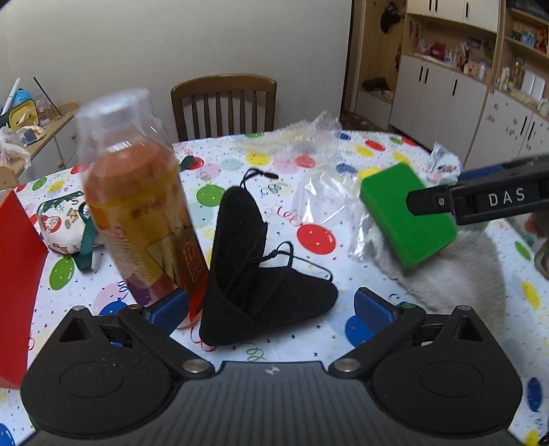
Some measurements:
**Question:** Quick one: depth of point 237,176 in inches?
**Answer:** 14.7 inches

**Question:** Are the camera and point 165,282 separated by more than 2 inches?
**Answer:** yes

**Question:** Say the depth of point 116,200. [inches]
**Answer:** 4.5 inches

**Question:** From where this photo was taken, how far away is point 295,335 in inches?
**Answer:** 7.9 inches

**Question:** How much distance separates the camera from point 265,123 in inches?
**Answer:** 41.5 inches

